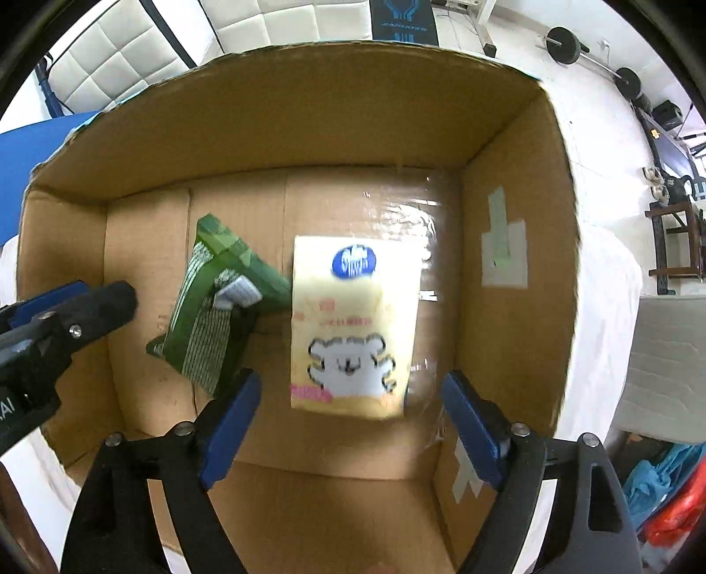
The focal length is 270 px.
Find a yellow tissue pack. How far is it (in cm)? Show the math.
Location: (354, 289)
Endpoints: (291, 324), (414, 329)
Apparent span = √((414 − 291)² + (329 − 324)²) = 123 px
Actual span ≈ 4.9 cm
Depth = focal length × actual span / apparent span = 270 × 4.9 / 123 = 10.8 cm
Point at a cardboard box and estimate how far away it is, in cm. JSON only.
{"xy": [351, 138], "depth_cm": 10.9}
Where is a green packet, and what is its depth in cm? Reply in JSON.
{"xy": [229, 285], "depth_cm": 12.6}
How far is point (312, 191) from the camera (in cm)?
14.2
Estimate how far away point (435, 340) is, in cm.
14.3
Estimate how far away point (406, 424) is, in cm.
15.0
